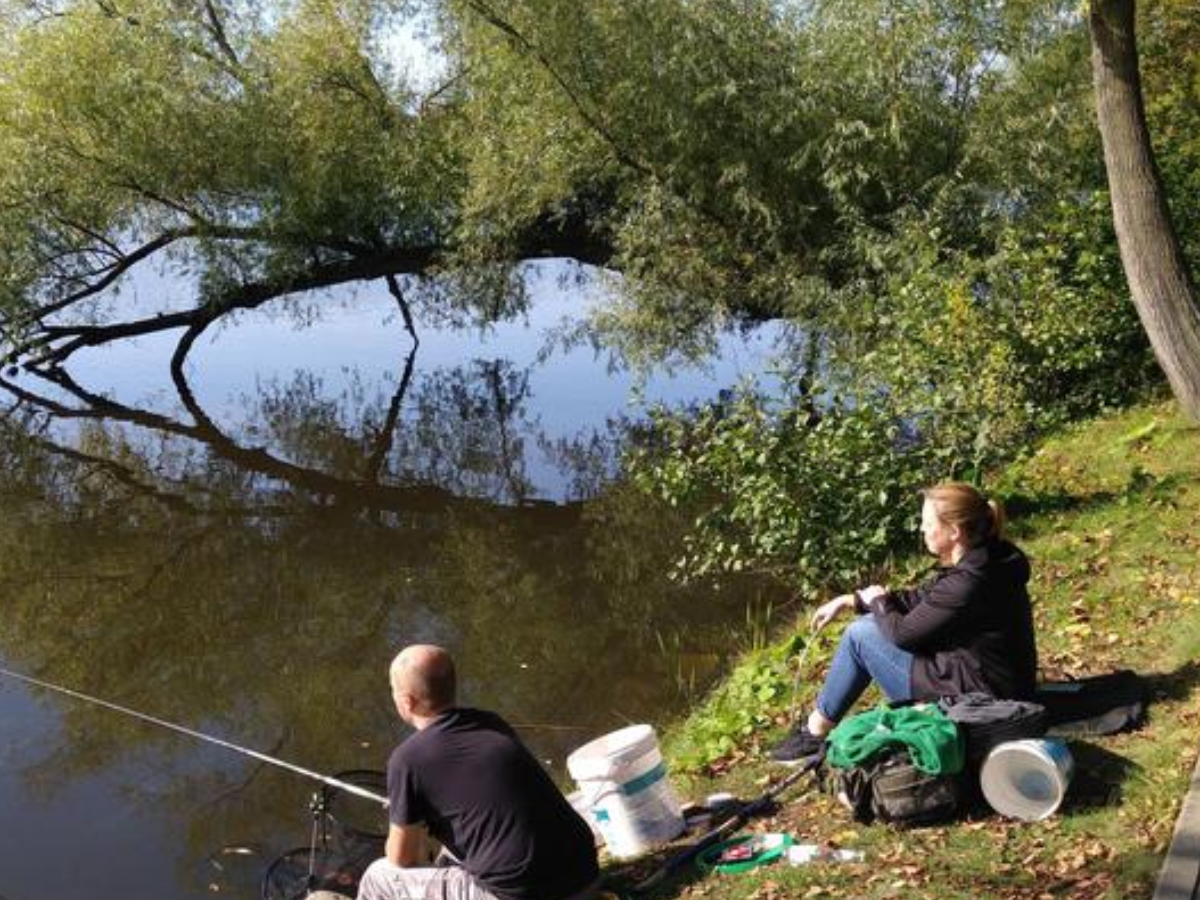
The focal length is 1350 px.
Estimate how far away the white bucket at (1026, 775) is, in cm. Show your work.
Opposite edges: (978, 779), (1072, 779)
Real size ≈ 33.3 cm
Size in the image = 1072 - 978 = 94 px
Depth = focal length * real size / size in the image = 1350 * 33.3 / 94 = 478.2 cm
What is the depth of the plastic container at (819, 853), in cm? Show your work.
Opposite edges: (785, 857), (863, 853)
Real size ≈ 28.5 cm
Size in the image = sqrt((863 - 785)^2 + (857 - 853)^2) = 78 px
Depth = focal length * real size / size in the image = 1350 * 28.5 / 78 = 493.3 cm
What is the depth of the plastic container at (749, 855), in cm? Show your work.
Opposite edges: (704, 864), (793, 841)
Real size ≈ 34.2 cm
Size in the image = sqrt((793 - 704)^2 + (864 - 841)^2) = 92 px
Depth = focal length * real size / size in the image = 1350 * 34.2 / 92 = 501.8 cm
